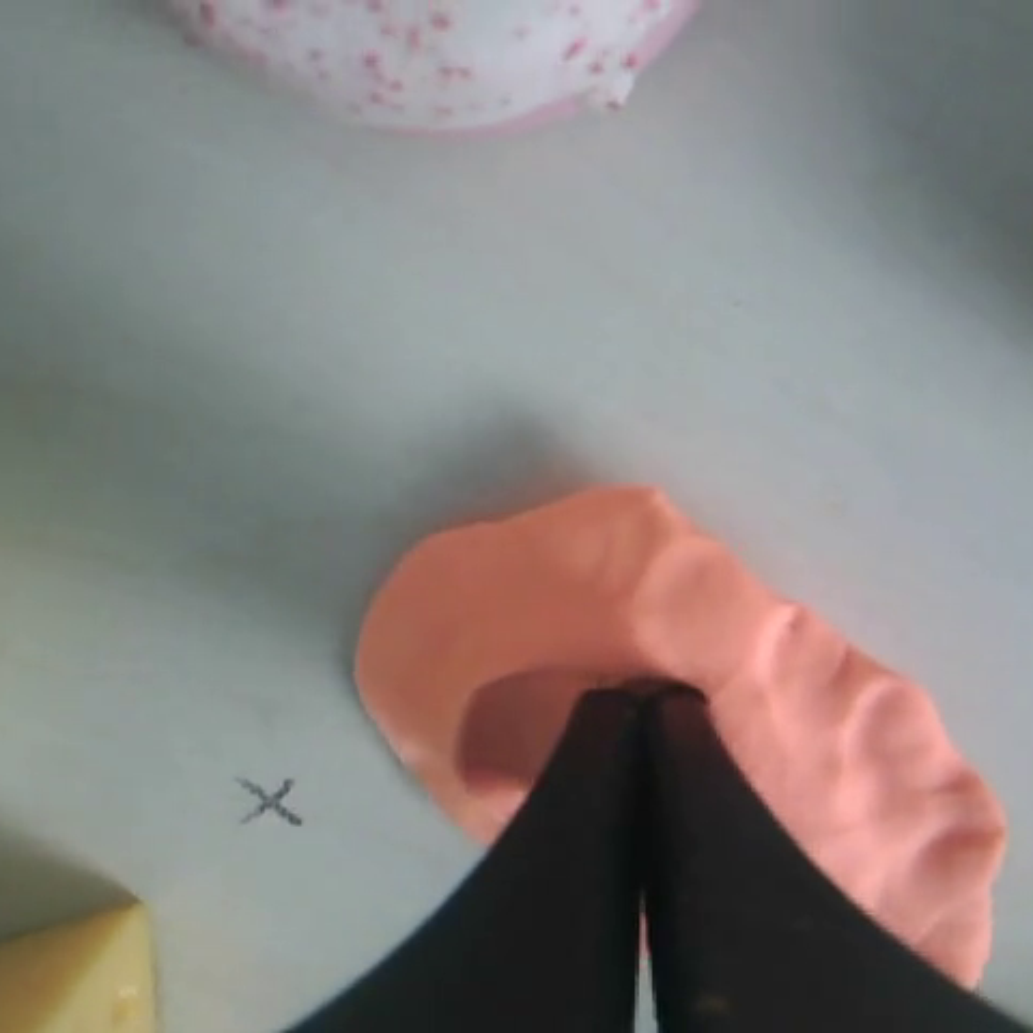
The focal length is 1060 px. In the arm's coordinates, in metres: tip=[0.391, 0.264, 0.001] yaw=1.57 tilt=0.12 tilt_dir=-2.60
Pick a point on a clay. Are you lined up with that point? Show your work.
Clay: pixel (588, 590)
Spot straight below the gripper: (651, 674)
Error right in the picture: about -0.008 m
Error up in the picture: about 0.017 m
Picture right, in the arm's axes = (cos(yaw), sin(yaw)) = (cos(1.57), sin(1.57)) = (0.001, 1.000)
Picture up, in the arm's axes = (-sin(yaw), cos(yaw)) = (-1.000, 0.001)
Move = error right * picture right + error up * picture up = -0.008 * (0.001, 1.000) + 0.017 * (-1.000, 0.001) = (-0.017, -0.008) m
Goal = tip + move = (0.391, 0.264) + (-0.017, -0.008) = (0.374, 0.256) m
Length of the move = sqrt((-0.017)^2 + (-0.008)^2) = 0.019 m
Lined up (within 0.02 m)? 0.019 < 0.02, so yes
